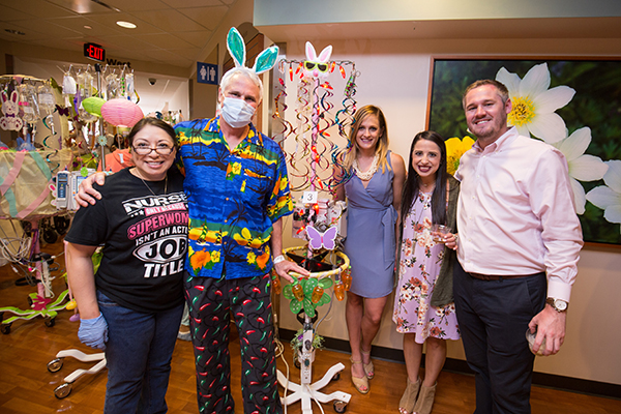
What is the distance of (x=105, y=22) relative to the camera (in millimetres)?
3943

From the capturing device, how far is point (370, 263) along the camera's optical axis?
1.92m

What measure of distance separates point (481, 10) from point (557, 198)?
47.2 inches

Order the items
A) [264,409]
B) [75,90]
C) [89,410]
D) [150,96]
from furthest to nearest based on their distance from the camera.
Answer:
[150,96], [75,90], [89,410], [264,409]

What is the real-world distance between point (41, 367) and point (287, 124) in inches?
95.9

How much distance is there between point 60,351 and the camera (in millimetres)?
2162

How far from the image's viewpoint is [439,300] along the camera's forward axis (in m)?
1.69

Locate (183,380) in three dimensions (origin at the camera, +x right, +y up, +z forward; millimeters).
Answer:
(-863, -1181, 2025)

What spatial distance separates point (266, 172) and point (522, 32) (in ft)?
6.15

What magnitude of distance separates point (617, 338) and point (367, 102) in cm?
240

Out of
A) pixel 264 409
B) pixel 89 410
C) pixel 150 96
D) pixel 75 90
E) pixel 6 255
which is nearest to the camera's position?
pixel 264 409

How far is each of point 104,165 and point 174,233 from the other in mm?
988

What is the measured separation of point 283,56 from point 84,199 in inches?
67.0

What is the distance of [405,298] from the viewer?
6.00 feet

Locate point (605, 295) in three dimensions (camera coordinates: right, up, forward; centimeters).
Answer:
(204, -61, 205)

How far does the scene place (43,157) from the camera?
2.36m

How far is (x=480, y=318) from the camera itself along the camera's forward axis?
139 cm

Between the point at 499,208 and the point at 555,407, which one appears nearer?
the point at 499,208

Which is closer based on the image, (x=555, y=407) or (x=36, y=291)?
(x=555, y=407)

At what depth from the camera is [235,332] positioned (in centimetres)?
263

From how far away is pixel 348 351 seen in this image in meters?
2.44

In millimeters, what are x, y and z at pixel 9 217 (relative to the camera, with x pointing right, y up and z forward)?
(-2332, -84, 2307)

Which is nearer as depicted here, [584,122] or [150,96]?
[584,122]
